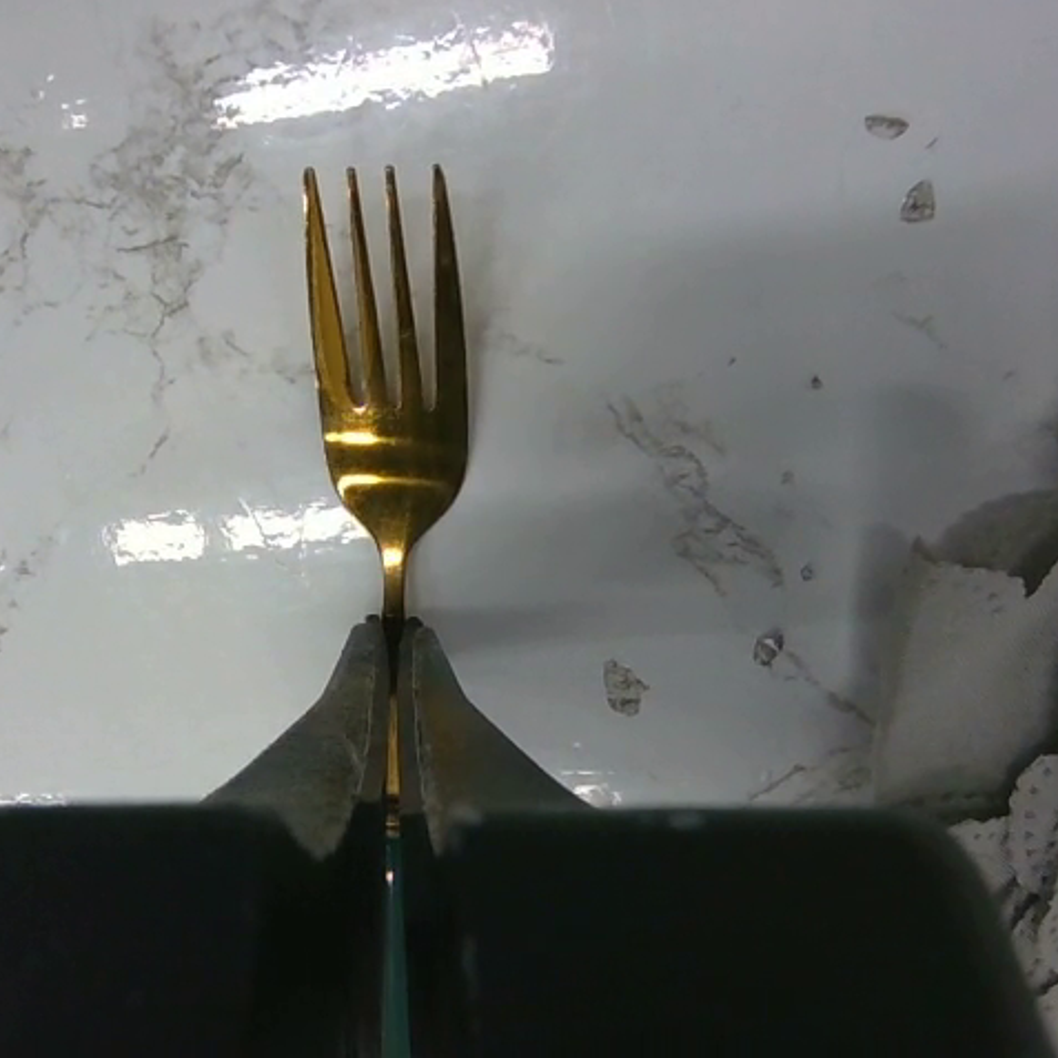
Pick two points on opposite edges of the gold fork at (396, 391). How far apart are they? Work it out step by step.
Physical size ≈ 2.3 cm
Opposite edges: (320, 398), (466, 385)
Size in pixels = √((466 - 320)² + (398 - 385)²) = 147 px
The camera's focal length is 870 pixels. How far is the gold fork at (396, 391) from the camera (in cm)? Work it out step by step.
Depth = focal length · physical size / size in pixels = 870 · 2.3 / 147 = 13.6 cm
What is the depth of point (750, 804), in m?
0.16
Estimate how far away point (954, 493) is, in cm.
13.2
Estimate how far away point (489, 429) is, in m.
0.14
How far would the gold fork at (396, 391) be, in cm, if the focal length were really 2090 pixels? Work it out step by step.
Depth = focal length · physical size / size in pixels = 2090 · 2.3 / 147 = 32.7 cm
